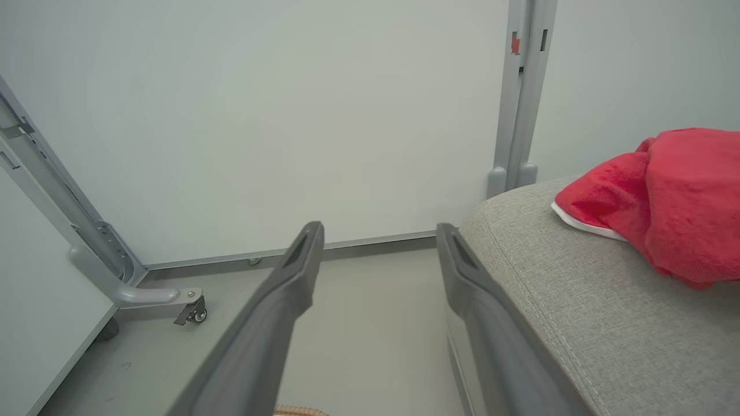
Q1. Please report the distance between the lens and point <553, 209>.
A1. Measured from the camera, point <553, 209> is 290 mm away.

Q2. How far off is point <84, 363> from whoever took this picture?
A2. From the lens, point <84, 363> is about 616 mm away.

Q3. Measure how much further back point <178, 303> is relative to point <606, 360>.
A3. From the camera, point <178, 303> is more distant than point <606, 360> by 453 mm.

